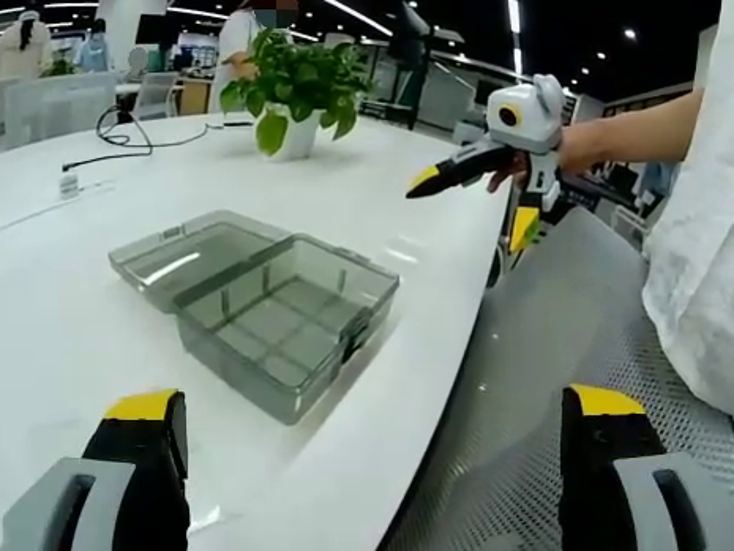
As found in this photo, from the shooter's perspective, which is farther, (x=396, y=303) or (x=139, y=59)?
(x=139, y=59)

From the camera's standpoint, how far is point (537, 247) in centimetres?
35.9

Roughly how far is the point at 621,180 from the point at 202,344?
3.653 m

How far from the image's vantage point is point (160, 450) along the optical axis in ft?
0.213

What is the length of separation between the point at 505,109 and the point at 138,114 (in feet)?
9.702

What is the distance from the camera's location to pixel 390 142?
1.276m

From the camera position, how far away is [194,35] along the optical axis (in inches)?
144.29

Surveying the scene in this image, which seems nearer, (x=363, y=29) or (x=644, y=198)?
(x=644, y=198)

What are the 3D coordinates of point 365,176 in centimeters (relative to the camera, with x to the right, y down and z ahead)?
(-0.4, -22.9, 74.3)

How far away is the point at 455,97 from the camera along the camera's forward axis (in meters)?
5.123

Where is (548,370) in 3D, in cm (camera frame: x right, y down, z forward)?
(13.2, 7.2, 21.1)

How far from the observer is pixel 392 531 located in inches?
6.51

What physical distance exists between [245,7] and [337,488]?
5.844ft

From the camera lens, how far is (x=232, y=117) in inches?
45.34

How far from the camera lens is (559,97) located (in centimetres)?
28.8

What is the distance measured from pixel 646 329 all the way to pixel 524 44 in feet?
19.549

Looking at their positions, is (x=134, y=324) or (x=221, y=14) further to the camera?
(x=221, y=14)

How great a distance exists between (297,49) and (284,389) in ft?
2.401

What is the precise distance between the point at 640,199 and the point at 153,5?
6.860 m

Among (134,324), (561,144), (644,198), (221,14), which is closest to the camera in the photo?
(134,324)

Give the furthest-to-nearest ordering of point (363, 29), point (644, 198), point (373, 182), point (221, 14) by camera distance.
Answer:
point (363, 29) > point (221, 14) > point (644, 198) > point (373, 182)

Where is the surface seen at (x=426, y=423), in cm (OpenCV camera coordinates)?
(4.4, 11.1, 22.7)

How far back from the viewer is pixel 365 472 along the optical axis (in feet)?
0.606
